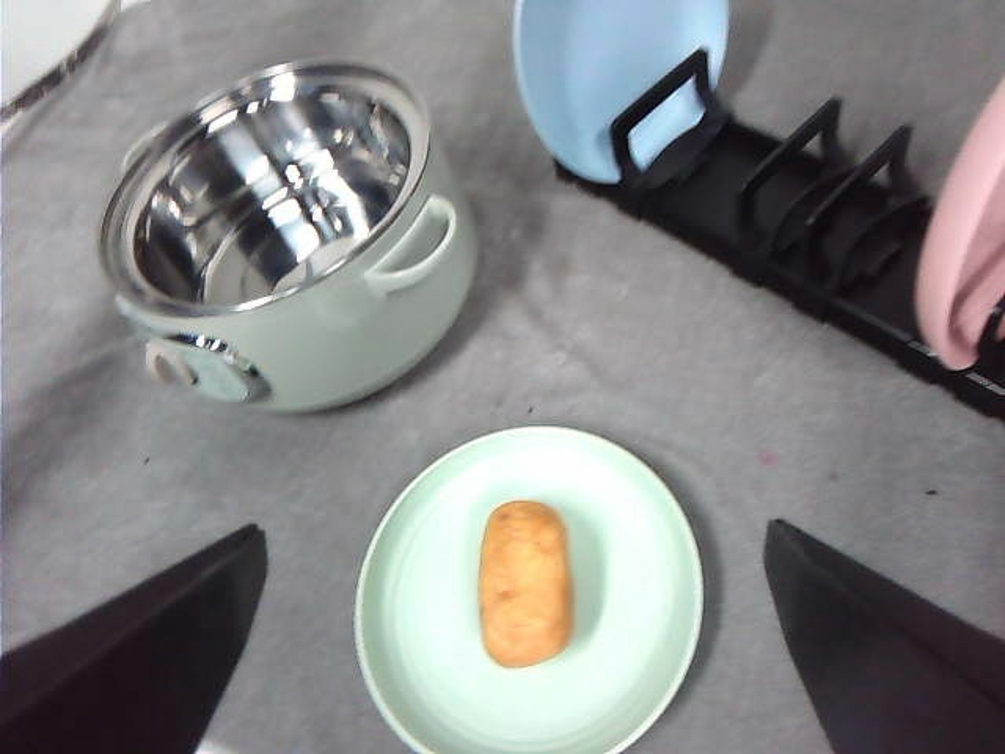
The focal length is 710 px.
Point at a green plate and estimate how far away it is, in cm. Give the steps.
Location: (442, 691)
Endpoints: (358, 590), (701, 590)
Span in the image = 701 − 358 = 343 px
Actual span ≈ 19.9 cm
Distance from the camera = focal length × actual span ÷ span in the image = 710 × 19.9 ÷ 343 = 41.2 cm
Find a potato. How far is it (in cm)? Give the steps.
Location: (525, 580)
Endpoints: (526, 501), (526, 665)
Span in the image = 665 − 501 = 164 px
Actual span ≈ 8.7 cm
Distance from the camera = focal length × actual span ÷ span in the image = 710 × 8.7 ÷ 164 = 37.7 cm
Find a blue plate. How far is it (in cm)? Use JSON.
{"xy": [588, 55], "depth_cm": 53.7}
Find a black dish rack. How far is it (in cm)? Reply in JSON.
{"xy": [807, 223], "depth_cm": 44.0}
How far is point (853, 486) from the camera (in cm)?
42.1
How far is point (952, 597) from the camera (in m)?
0.379
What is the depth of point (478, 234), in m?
0.600
